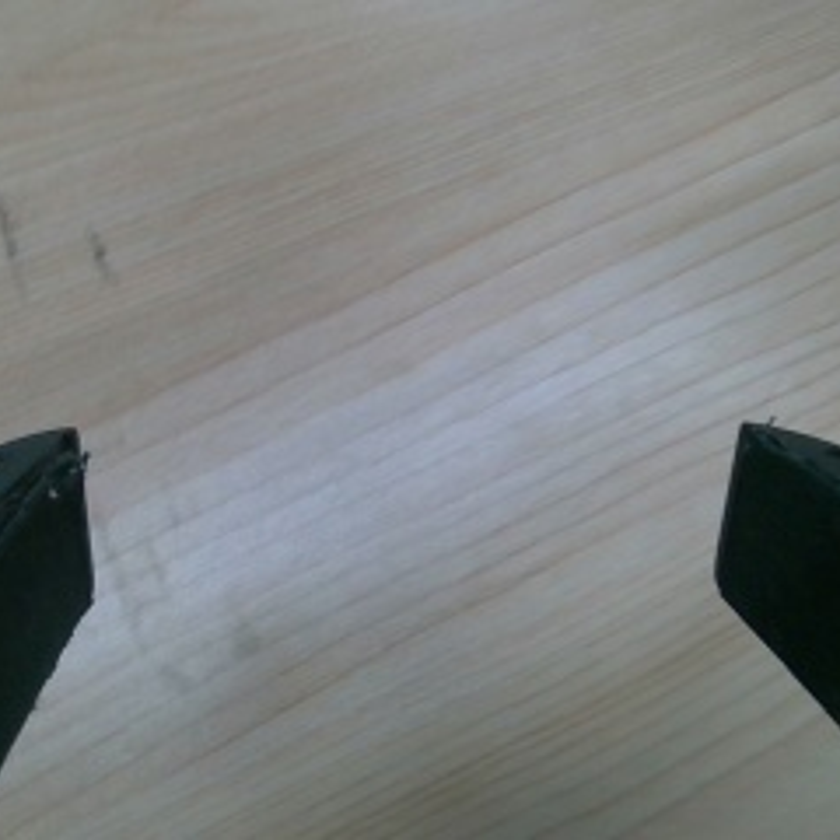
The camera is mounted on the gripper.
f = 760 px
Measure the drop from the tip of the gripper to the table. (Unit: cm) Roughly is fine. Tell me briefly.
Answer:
The tips are 5 centimetres up.
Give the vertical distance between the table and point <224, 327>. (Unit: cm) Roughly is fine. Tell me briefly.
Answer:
Its height is 0 centimetres.
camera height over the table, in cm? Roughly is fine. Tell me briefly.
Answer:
The camera is at 16 centimetres.
